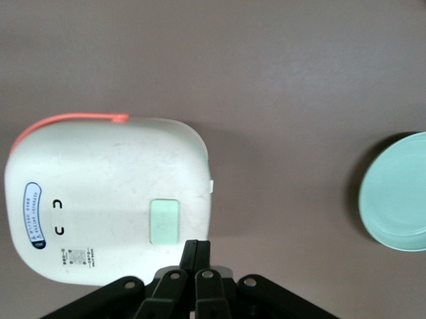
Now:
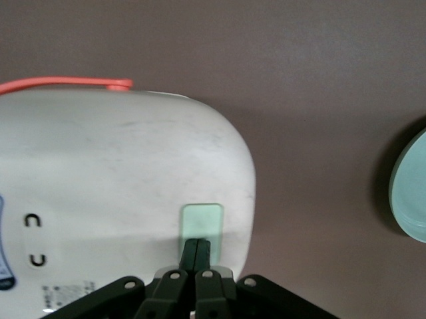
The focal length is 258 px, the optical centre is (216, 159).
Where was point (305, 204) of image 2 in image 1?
[286, 210]
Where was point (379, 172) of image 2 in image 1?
[350, 184]
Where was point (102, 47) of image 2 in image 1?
[120, 84]
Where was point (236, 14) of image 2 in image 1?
[223, 57]
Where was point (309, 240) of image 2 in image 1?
[291, 242]
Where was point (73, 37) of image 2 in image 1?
[98, 77]
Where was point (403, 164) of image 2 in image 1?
[369, 177]
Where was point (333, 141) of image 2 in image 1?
[308, 157]
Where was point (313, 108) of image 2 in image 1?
[289, 130]
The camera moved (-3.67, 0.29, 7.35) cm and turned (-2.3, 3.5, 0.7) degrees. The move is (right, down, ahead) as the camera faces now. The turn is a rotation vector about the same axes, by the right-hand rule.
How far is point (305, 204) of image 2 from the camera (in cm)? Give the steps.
In image 1: (286, 210)
Lens distortion: small
Corrected for the turn = (286, 210) rotated by (2.3, -3.5, -0.7) degrees = (269, 198)
Shift in x = 269 − 305 = -36 px
Pixels from centre = 269 − 216 = 53 px
Depth = (focal length × move right − pixels from centre × move ahead) / shift = (258 × (-3.67) − 53 × 7.35) / (-36) = (-946.86 − 389.55) / (-36) = -1336.41 / (-36) = 37.1 cm
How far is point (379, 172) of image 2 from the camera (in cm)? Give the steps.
In image 1: (350, 184)
Lens distortion: small
Corrected for the turn = (350, 184) rotated by (2.3, -3.5, -0.7) degrees = (330, 172)
Shift in x = 330 − 379 = -49 px
Pixels from centre = 330 − 216 = 114 px
Depth = (focal length × move right − pixels from centre × move ahead) / shift = (258 × (-3.67) − 114 × 7.35) / (-49) = (-946.86 − 837.9) / (-49) = -1784.76 / (-49) = 36.4 cm
